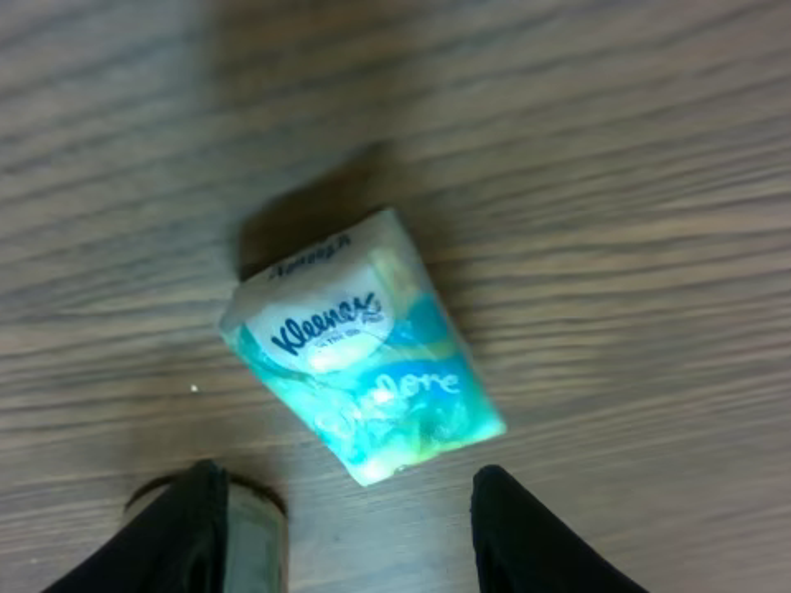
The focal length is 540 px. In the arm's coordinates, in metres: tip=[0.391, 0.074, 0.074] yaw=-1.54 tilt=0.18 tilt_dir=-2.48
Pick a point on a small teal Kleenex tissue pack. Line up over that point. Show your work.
Small teal Kleenex tissue pack: pixel (365, 350)
Going straight down, the gripper lands at: (343, 334)
Gap right in the image ≈ 0.006 m
Gap up in the image ≈ -0.005 m
Image right, in the arm's axes = (cos(yaw), sin(yaw)) = (cos(-1.54), sin(-1.54)) = (0.031, -1.000)
Image up, in the arm's axes = (-sin(yaw), cos(yaw)) = (1.000, 0.031)
Move = gap right × image right + gap up × image up = 0.006 × (0.031, -1.000) + (-0.005) × (1.000, 0.031) = (-0.005, -0.006) m
Target = tip + move = (0.391, 0.074) + (-0.005, -0.006) = (0.386, 0.068) m
Distance to move = √((-0.005)² + (-0.006)²) = 0.008 m
Already lined up (within 0.02 m)? 0.008 < 0.02, so yes
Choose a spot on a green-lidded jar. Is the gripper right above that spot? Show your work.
Green-lidded jar: pixel (261, 536)
Going straight down, the gripper lands at: (343, 334)
Gap right in the image ≈ -0.031 m
Gap up in the image ≈ -0.098 m
Image right, in the arm's axes = (cos(yaw), sin(yaw)) = (cos(-1.54), sin(-1.54)) = (0.031, -1.000)
Image up, in the arm's axes = (-sin(yaw), cos(yaw)) = (1.000, 0.031)
Move = gap right × image right + gap up × image up = -0.031 × (0.031, -1.000) + (-0.098) × (1.000, 0.031) = (-0.099, 0.028) m
Target = tip + move = (0.391, 0.074) + (-0.099, 0.028) = (0.292, 0.102) m
Distance to move = √((-0.099)² + 0.028²) = 0.103 m
Lined up (within 0.02 m)? 0.103 ≥ 0.02, so no
